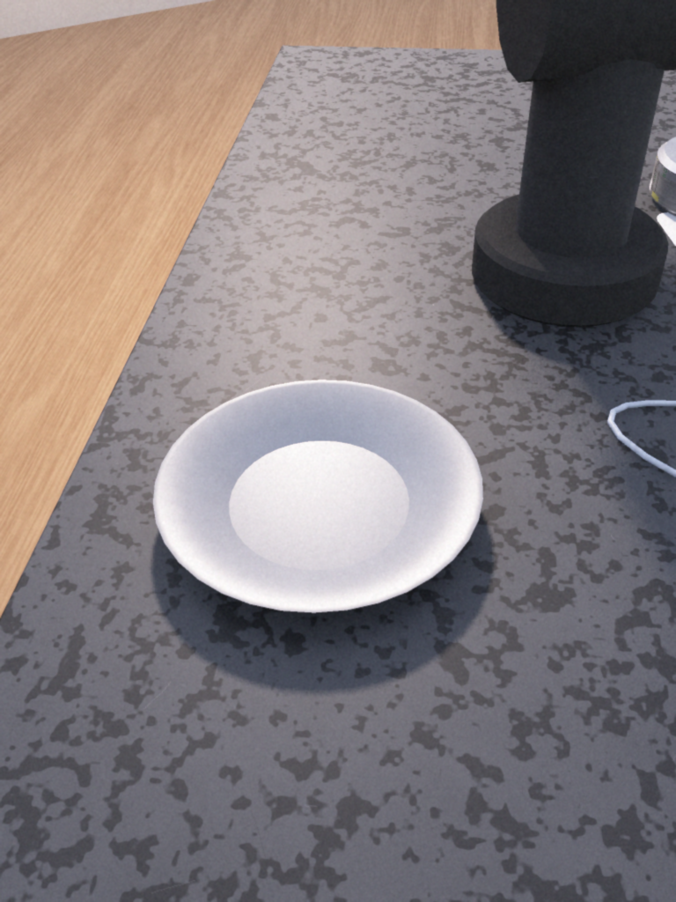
Question: Distance of the plate located at (318, 496) relative to the point at (590, 360)?
1) 18.9 centimeters
2) 9.7 centimeters
Answer: 1

Question: Of the two, the point at (540, 229) and the plate located at (318, 496), which one is farther back?
1) the point at (540, 229)
2) the plate located at (318, 496)
Answer: 1

Question: What's nearer the camera in this picture, the point at (384, 542) or the point at (522, 355)?
1) the point at (384, 542)
2) the point at (522, 355)
Answer: 1

Question: Okay, the point at (590, 360) versus the point at (341, 503): which one's closer to the camera?
1) the point at (341, 503)
2) the point at (590, 360)
Answer: 1

Question: Find the distance between the point at (341, 503) and the point at (522, 355).
1) 84.5 centimeters
2) 48.6 centimeters
3) 27.9 centimeters
4) 16.1 centimeters
Answer: 4

Question: what depth is the point at (306, 471) at
1) 21.7 centimeters
2) 44.4 centimeters
Answer: 2

Question: From this vantage point, how far off is the point at (401, 404)?
1) 30.1 centimeters
2) 19.6 centimeters
3) 46.2 centimeters
4) 70.8 centimeters
Answer: 3

